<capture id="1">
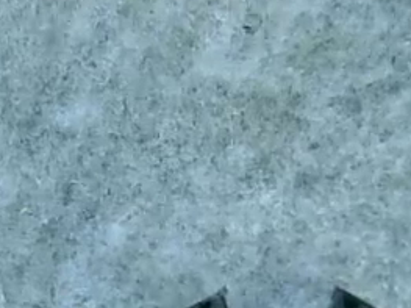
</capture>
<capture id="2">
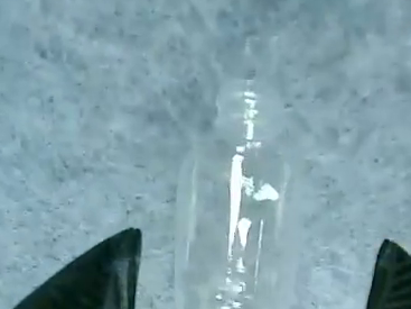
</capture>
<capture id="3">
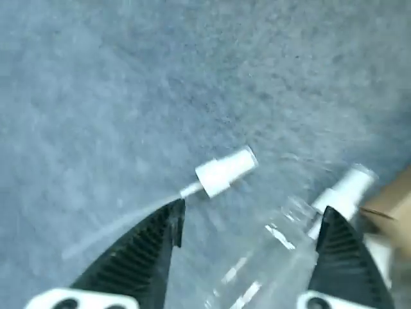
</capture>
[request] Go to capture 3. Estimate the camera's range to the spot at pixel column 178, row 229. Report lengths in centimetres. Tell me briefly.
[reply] 11.3 centimetres from the camera.
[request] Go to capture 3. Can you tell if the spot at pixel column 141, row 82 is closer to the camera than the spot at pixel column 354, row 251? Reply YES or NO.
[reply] NO
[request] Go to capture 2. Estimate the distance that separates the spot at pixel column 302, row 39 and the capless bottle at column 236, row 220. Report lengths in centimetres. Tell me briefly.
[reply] About 7.1 centimetres.
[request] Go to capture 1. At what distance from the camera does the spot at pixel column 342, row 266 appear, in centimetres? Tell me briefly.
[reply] The spot at pixel column 342, row 266 sits about 12.6 centimetres away.
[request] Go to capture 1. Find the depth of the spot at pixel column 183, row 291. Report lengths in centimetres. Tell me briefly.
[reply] Its depth is about 13.9 centimetres.
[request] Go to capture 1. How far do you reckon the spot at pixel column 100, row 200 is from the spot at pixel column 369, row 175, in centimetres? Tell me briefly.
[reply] Just about 5.6 centimetres.
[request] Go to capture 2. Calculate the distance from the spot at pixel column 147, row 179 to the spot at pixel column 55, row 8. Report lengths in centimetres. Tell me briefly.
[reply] I get 6.7 centimetres.
